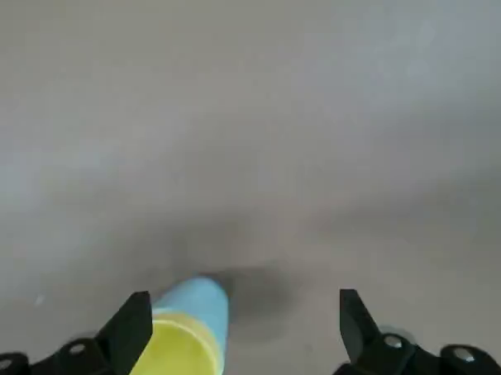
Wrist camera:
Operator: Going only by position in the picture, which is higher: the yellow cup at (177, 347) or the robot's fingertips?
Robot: the robot's fingertips
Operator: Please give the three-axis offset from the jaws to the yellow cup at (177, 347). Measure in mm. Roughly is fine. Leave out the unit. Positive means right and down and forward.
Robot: [-51, +65, +52]
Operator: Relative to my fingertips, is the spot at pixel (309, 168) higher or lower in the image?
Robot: higher
